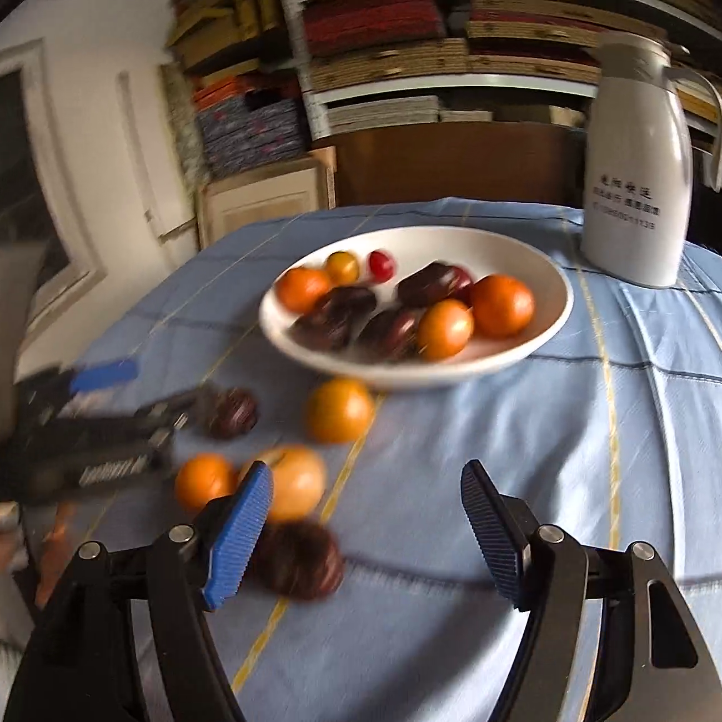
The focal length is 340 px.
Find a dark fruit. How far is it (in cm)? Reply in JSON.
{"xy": [432, 284], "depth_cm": 21.3}
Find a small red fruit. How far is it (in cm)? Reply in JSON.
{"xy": [382, 266], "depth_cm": 32.1}
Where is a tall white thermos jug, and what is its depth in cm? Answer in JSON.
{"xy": [623, 179], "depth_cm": 23.2}
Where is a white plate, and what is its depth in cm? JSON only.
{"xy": [481, 251], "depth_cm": 33.1}
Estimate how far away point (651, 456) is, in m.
0.150
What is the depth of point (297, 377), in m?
0.254
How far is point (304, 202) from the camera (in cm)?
111.6
